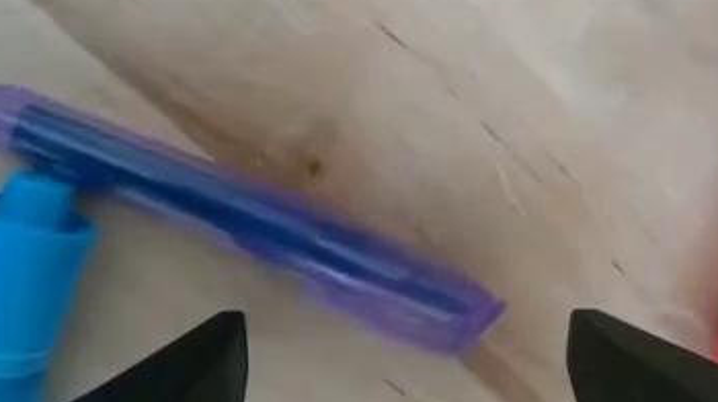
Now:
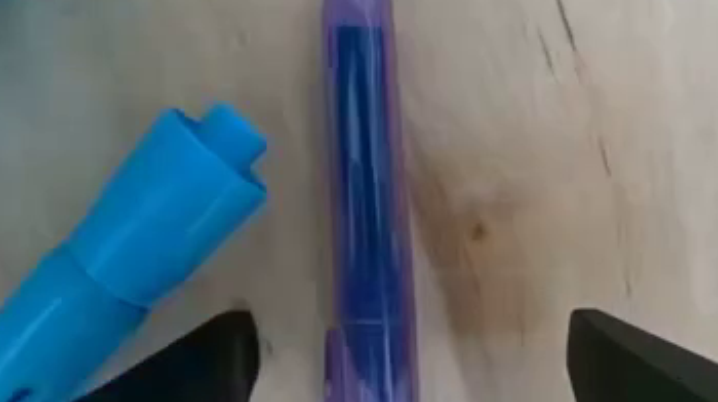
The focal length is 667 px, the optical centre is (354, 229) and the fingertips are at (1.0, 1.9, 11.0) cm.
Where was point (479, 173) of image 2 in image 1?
[282, 117]
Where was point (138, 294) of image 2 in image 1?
[20, 366]
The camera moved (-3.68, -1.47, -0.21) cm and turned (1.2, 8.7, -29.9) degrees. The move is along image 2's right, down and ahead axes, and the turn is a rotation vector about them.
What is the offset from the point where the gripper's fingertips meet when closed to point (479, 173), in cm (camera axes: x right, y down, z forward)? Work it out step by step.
Match in image 1: (282, 117)
Lens distortion: small
With the camera's turn undone = (282, 117) rotated by (-1.2, -8.7, 29.9) degrees = (246, 81)
Disparity in x = 246 - 479 = -233 px
Pixels from centre = 246 - 354 = -108 px
Depth = (focal length * move right - pixels from centre * move ahead) / disparity = (667 * (-3.68) - (-108) * (-0.21)) / (-233) = (-2454.56 - 22.68) / (-233) = -2477.24 / (-233) = 10.6 cm
Right of the camera = (x - centre x) * depth / focal length = (479 - 354) * 10.6 / 667 = 2.0 cm
Down from the camera = (y - centre y) * depth / focal length = (173 - 229) * 10.6 / 667 = -0.9 cm
Offset = (right, down, depth) - fingertips = (2.0, -0.9, 10.6) - (1.0, 1.9, 11.0) = (1.0, -2.8, -0.4) cm
Is that point where the fingertips would close? no
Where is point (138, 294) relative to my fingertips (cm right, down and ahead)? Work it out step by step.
Match in image 1: (20, 366)
Lens distortion: small
With the camera's turn undone = (20, 366) rotated by (-1.2, -8.7, 29.9) degrees = (-146, 163)
Disparity in x = -146 - 138 = -284 px
Pixels from centre = -146 - 354 = -500 px
Depth = (focal length * move right - pixels from centre * move ahead) / disparity = (667 * (-3.68) - (-500) * (-0.21)) / (-284) = (-2454.56 - 105) / (-284) = -2559.56 / (-284) = 9.0 cm
Right of the camera = (x - centre x) * depth / focal length = (138 - 354) * 9.0 / 667 = -2.9 cm
Down from the camera = (y - centre y) * depth / focal length = (294 - 229) * 9.0 / 667 = 0.9 cm
Offset = (right, down, depth) - fingertips = (-2.9, 0.9, 9.0) - (1.0, 1.9, 11.0) = (-3.9, -1.0, -2.0) cm
Is that point where the fingertips would close? maybe
